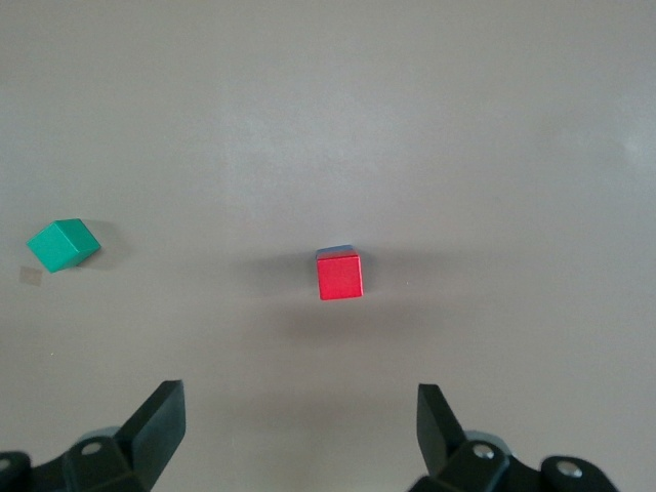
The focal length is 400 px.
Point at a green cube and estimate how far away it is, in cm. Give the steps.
Position in the image: (65, 243)
Endpoints: (49, 225), (77, 263)
Size in the image = √((77 - 49)² + (263 - 225)²) = 47 px
Actual size ≈ 5.8 cm
Depth = focal length · actual size / size in the image = 400 · 5.8 / 47 = 49.4 cm
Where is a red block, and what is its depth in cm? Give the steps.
Position in the image: (338, 263)
Endpoints: (318, 275), (360, 270)
Size in the image = √((360 - 318)² + (275 - 270)²) = 42 px
Actual size ≈ 4.8 cm
Depth = focal length · actual size / size in the image = 400 · 4.8 / 42 = 45.7 cm
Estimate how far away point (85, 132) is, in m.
0.524
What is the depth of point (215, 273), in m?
0.553
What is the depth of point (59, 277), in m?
0.552
